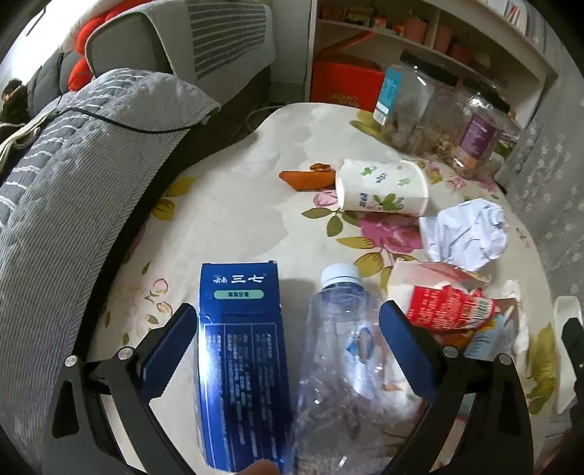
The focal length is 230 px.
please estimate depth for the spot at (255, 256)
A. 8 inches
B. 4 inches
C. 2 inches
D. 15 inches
A. 8 inches
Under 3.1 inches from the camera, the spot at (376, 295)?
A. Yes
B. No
B. No
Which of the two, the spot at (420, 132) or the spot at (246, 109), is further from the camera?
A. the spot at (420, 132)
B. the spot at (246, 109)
B. the spot at (246, 109)
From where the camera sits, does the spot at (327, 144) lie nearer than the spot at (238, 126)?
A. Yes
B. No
A. Yes
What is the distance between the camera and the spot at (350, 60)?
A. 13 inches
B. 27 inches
B. 27 inches
